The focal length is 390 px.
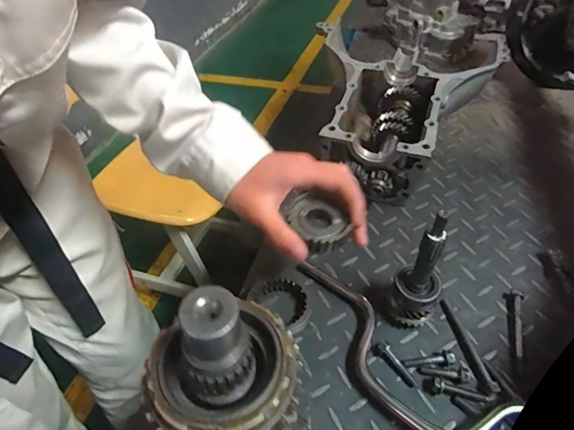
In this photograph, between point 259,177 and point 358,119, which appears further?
point 358,119

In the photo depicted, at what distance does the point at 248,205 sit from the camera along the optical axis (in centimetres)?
33.7

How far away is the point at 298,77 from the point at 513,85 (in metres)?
1.702

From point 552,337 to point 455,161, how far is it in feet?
0.951

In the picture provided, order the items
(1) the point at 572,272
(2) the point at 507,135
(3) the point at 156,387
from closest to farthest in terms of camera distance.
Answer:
(3) the point at 156,387, (1) the point at 572,272, (2) the point at 507,135

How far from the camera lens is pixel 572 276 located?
1.435ft

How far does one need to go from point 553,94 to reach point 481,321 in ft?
1.832

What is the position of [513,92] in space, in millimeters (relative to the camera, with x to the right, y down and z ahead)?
(426, -230, 742)

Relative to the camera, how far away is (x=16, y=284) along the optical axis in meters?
0.490

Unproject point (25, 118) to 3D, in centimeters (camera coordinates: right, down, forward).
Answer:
(-16.2, -6.0, 24.5)

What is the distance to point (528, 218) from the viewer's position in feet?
1.694

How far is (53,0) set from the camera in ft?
0.673

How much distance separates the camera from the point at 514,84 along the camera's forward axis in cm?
75.7

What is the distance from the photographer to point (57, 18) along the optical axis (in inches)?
8.32

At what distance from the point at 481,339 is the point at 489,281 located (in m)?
0.075

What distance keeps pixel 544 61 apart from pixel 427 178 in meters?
0.371

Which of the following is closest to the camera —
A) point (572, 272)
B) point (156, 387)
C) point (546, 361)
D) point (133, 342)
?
point (156, 387)

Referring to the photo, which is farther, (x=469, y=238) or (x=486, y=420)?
(x=469, y=238)

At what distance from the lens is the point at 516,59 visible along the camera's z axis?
743 mm

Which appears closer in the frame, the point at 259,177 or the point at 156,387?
the point at 156,387

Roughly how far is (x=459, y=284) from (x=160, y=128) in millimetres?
358

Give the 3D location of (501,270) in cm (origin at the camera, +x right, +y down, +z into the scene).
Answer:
(25.0, 6.4, 45.9)

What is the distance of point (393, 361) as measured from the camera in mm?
384
